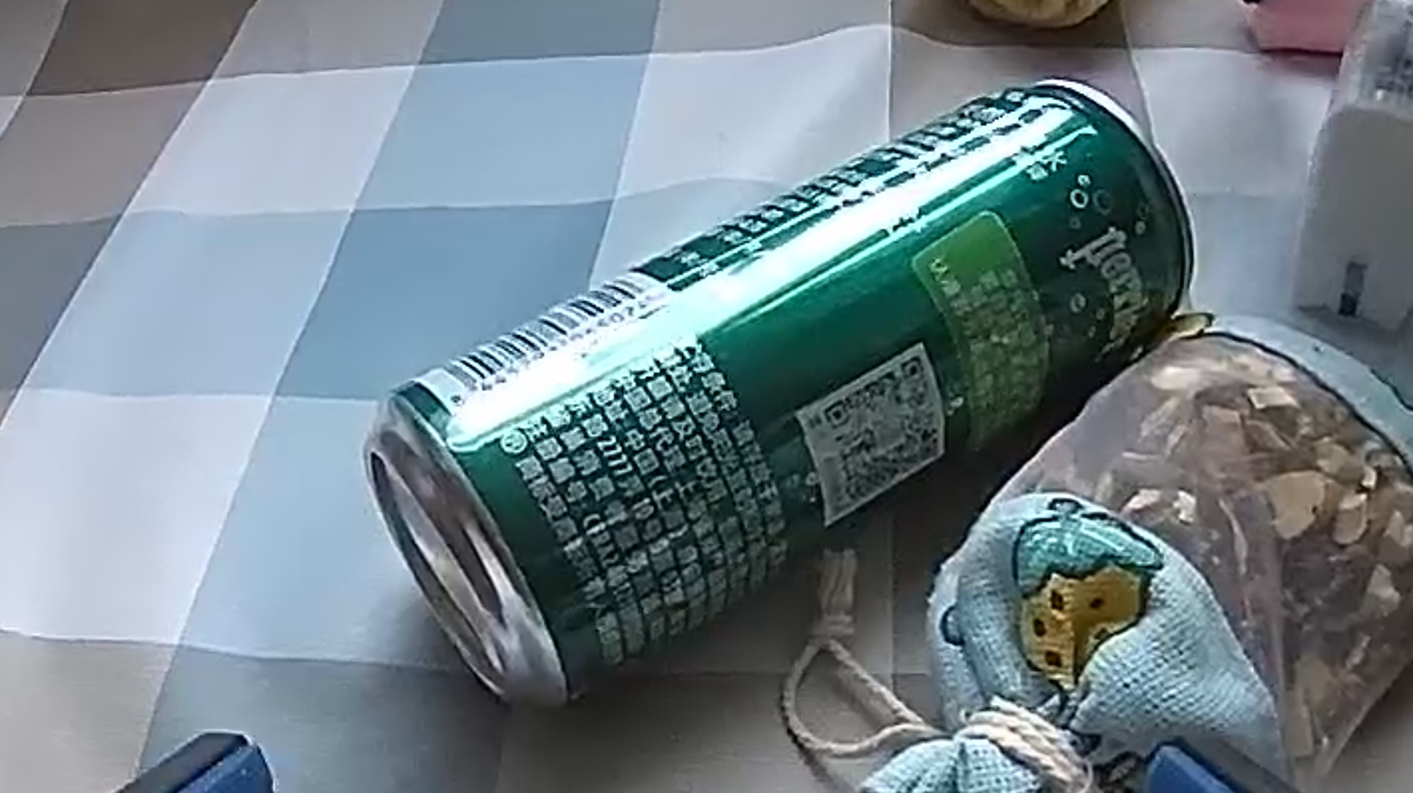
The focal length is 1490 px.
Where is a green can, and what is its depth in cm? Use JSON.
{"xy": [596, 481], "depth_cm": 21.6}
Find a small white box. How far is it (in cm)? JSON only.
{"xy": [1382, 166], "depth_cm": 26.8}
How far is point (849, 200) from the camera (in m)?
0.248
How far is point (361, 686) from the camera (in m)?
0.249
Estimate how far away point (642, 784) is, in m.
0.232
